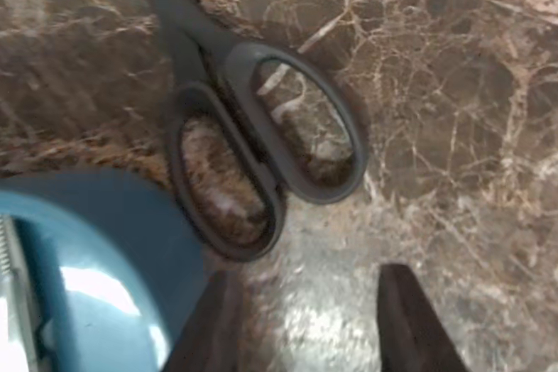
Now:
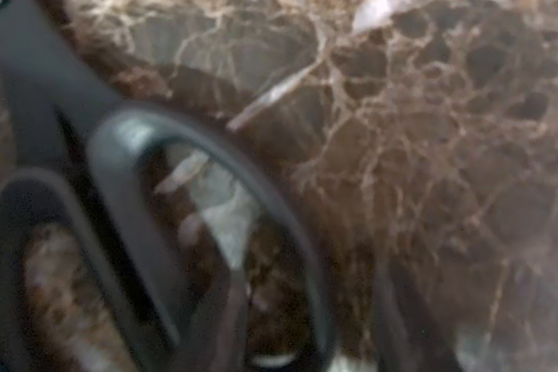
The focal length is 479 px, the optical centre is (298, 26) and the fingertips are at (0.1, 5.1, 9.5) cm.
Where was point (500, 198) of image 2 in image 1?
[450, 78]
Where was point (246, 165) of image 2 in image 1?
[312, 70]
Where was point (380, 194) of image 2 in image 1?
[385, 83]
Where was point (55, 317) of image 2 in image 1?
[198, 178]
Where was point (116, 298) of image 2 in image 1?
[244, 151]
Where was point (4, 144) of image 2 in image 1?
[164, 76]
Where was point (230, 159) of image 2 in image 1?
[304, 67]
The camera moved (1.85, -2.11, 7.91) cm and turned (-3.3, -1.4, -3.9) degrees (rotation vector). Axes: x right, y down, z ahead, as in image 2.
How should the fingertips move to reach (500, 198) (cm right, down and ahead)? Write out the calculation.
Match in image 1: (450, 78)
Lens distortion: small
Corrected for the turn = (450, 78) rotated by (3.3, 1.4, 3.9) degrees = (459, 61)
Parallax in y = 61 - 198 = -137 px
Pixels from centre = 61 - 26 = 35 px
Depth = (focal length * move down - pixels from centre * move ahead) / parallax = (479 * (-2.11) - 35 * 7.91) / (-137) = (-1010.69 - 276.85) / (-137) = -1287.54 / (-137) = 9.4 cm
Right of the camera ~ 4.0 cm
Down from the camera ~ 3.2 cm
Offset = (right, down, depth) - fingertips = (4.0, 3.2, 9.4) - (0.1, 5.1, 9.5) = (3.9, -1.9, -0.1) cm
Between the fingers? maybe
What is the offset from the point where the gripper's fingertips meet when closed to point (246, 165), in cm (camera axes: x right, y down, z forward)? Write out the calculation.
Match in image 1: (312, 70)
Lens distortion: small
Corrected for the turn = (312, 70) rotated by (3.3, 1.4, 3.9) degrees = (322, 44)
Parallax in y = 44 - 165 = -121 px
Pixels from centre = 44 - 26 = 18 px
Depth = (focal length * move down - pixels from centre * move ahead) / parallax = (479 * (-2.11) - 18 * 7.91) / (-121) = (-1010.69 - 142.38) / (-121) = -1153.07 / (-121) = 9.5 cm
Right of the camera ~ -1.0 cm
Down from the camera ~ 2.6 cm
Offset = (right, down, depth) - fingertips = (-1.0, 2.6, 9.5) - (0.1, 5.1, 9.5) = (-1.1, -2.5, 0.0) cm
Between the fingers? no
